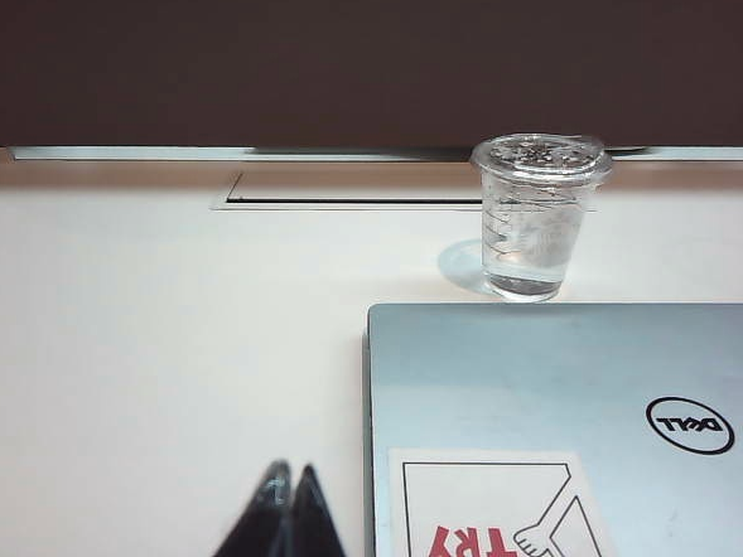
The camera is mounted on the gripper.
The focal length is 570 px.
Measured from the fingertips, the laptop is 0.271 metres away.
